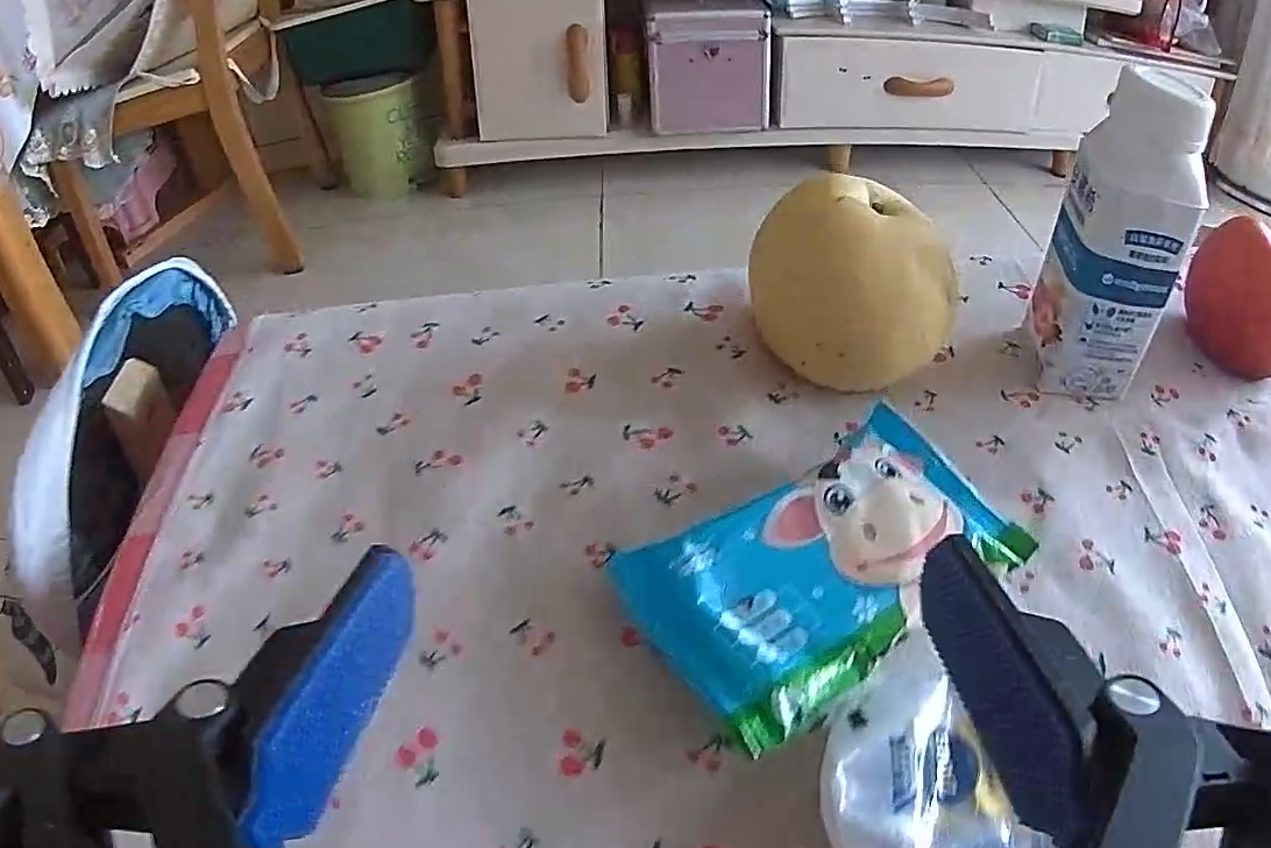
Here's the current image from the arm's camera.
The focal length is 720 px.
**Question:** If I drag the white bottle at pixel (1126, 251) straight away from the blue cow-print wrapper, which way does it move in the image, right or left?
**Answer:** right

**Question:** If objects in the photo were listed from top to bottom, which of the yellow pear or the blue cow-print wrapper would come later?
**Answer:** the blue cow-print wrapper

**Question:** A time-of-flight sensor at the camera times light round trips. Which gives the shorter round trip: the white bottle at pixel (1126, 251) or the white crumpled packet at pixel (910, 810)?
**Answer:** the white crumpled packet

**Question:** A person stands in front of the camera, facing it. Which of their hands, left or right, is farther from the white crumpled packet at pixel (910, 810)?
**Answer:** right

**Question:** If the gripper drifted off the yellow pear and ended up over the red apple, which way did it drift, left or right?
**Answer:** right

**Question:** To get the white crumpled packet at pixel (910, 810) sharp after focusing on the white bottle at pixel (1126, 251), would the focus have to move closer in?
**Answer:** yes

